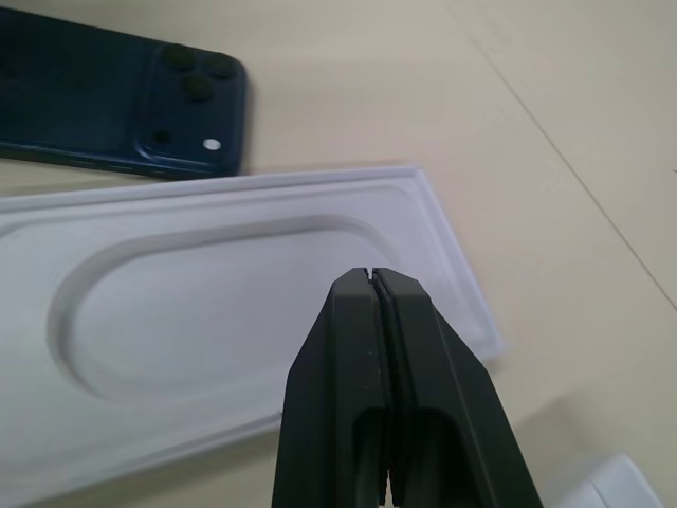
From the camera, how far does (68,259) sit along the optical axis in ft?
0.41

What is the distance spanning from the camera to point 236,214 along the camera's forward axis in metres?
0.16

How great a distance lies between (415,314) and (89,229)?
0.364 ft

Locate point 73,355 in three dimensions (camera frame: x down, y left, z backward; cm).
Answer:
(2.8, 7.2, -11.5)

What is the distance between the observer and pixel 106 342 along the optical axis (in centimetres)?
12.0

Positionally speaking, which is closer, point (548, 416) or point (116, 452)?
point (116, 452)

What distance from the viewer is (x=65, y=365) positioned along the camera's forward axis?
112mm

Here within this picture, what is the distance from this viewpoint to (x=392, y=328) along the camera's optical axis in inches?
2.72

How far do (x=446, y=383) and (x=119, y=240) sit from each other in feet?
0.37

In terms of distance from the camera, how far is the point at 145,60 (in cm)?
18.3

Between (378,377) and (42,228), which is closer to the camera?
(378,377)

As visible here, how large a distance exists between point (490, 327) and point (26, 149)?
187 millimetres

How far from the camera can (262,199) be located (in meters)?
0.17

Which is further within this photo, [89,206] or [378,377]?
[89,206]

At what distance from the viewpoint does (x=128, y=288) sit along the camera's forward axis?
0.13 meters

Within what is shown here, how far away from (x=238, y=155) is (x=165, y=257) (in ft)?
0.19

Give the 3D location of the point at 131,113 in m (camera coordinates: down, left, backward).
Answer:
(-0.057, 0.082, -0.169)

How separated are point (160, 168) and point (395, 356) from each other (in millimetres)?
130

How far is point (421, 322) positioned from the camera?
70 mm

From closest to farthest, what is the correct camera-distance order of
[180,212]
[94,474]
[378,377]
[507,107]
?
[378,377]
[94,474]
[180,212]
[507,107]

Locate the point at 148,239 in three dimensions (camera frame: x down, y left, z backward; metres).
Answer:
(-0.005, 0.061, -0.137)

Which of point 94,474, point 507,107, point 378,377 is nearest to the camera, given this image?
point 378,377

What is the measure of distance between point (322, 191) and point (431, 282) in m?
0.06
